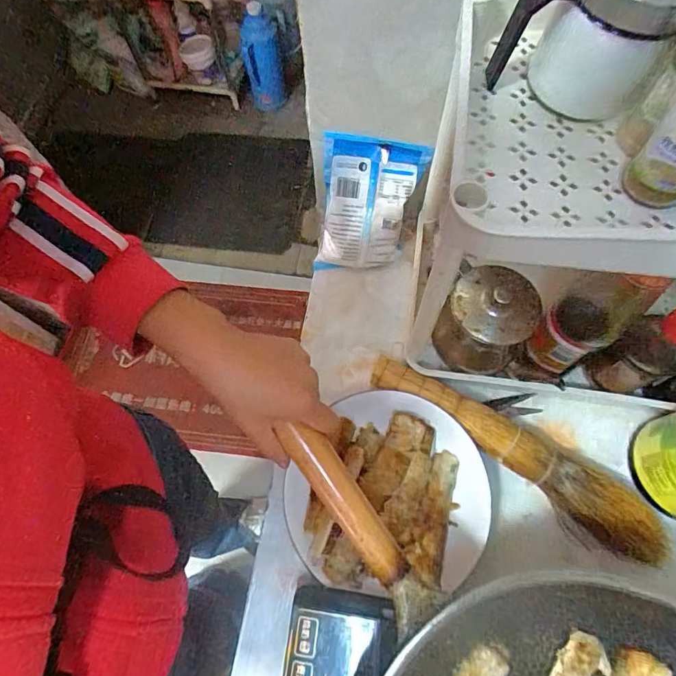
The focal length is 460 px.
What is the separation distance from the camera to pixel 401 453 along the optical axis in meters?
0.455

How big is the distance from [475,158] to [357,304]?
0.925ft

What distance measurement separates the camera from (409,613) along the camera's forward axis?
0.336 metres

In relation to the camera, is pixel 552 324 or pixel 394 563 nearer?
pixel 394 563

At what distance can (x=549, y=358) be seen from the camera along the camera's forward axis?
18.06 inches

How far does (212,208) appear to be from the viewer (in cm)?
68.2

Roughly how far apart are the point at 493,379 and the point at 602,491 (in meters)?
0.135

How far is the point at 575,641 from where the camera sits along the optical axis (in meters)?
0.368

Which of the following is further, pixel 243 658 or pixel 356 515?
pixel 243 658

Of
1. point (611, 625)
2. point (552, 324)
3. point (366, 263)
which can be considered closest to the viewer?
point (611, 625)

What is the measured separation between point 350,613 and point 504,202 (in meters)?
0.352

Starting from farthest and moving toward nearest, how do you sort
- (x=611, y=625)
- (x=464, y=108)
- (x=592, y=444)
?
1. (x=592, y=444)
2. (x=611, y=625)
3. (x=464, y=108)

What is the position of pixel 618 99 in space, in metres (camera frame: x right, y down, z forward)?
(0.184, -0.158, 0.298)

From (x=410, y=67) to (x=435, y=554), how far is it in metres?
0.453

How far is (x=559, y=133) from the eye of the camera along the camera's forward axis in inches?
12.54

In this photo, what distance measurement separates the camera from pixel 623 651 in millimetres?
364

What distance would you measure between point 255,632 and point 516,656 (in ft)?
0.747

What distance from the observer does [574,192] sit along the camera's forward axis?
29.9 cm

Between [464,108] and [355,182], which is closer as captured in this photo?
[464,108]

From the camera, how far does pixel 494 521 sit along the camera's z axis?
48.7 centimetres

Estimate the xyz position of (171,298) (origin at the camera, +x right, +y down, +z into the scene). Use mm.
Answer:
(-120, -29, 327)

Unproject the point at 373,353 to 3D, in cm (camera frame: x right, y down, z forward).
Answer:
(4.1, 1.6, 54.2)

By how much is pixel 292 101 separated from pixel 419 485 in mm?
410
